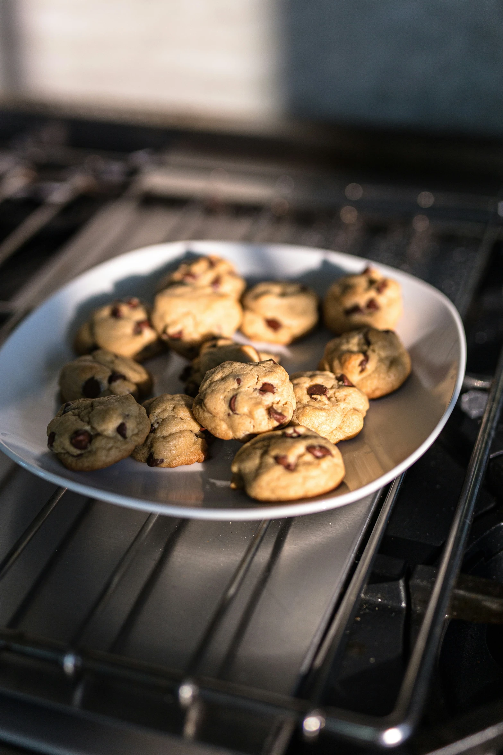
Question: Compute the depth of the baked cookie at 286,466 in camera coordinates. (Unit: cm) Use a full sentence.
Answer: The baked cookie at 286,466 lies at roughly 48.8 cm from the camera.

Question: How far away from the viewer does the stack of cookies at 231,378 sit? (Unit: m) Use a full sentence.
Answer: Seen from the camera, the stack of cookies at 231,378 lies at a depth of 0.525 m.

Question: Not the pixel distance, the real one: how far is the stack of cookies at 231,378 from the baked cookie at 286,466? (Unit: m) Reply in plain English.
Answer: Straight-line distance, the stack of cookies at 231,378 to the baked cookie at 286,466: 0.062 m.

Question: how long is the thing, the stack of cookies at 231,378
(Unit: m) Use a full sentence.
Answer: From one end to the other, the stack of cookies at 231,378 is roughly 0.193 m.

